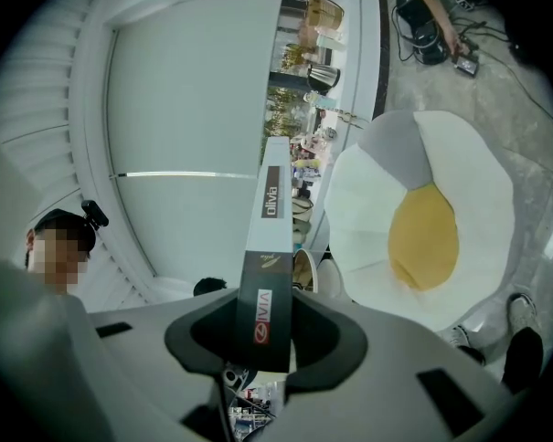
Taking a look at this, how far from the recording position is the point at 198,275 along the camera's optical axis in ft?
6.051

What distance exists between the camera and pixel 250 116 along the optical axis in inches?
35.74

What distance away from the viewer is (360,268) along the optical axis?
0.651 metres

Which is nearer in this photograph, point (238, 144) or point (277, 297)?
point (277, 297)

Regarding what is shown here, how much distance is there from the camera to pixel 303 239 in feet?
4.196

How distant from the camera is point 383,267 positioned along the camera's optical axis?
55.8 cm

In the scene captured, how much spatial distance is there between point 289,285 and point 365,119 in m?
1.216

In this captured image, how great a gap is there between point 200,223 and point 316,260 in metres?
1.328

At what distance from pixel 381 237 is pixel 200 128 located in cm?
146.1

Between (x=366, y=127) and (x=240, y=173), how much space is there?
0.976m

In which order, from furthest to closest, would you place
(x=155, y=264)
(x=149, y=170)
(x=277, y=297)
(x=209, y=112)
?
(x=155, y=264)
(x=149, y=170)
(x=209, y=112)
(x=277, y=297)

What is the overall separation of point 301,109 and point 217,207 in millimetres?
1321

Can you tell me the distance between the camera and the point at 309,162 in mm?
1057

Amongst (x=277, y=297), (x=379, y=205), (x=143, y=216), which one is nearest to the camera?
(x=277, y=297)

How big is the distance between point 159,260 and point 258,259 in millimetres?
2440

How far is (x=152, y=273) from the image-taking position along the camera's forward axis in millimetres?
1780

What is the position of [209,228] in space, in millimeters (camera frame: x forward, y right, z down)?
(1426, -739, 86)

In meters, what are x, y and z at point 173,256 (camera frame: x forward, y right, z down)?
(1.622, -1.453, 0.497)

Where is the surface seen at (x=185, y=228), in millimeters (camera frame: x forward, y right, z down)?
(1402, -1053, 88)

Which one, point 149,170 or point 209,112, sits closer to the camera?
point 209,112

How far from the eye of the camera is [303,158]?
3.608ft

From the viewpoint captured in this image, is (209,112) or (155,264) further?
(155,264)

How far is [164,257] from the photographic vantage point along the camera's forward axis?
1640 mm
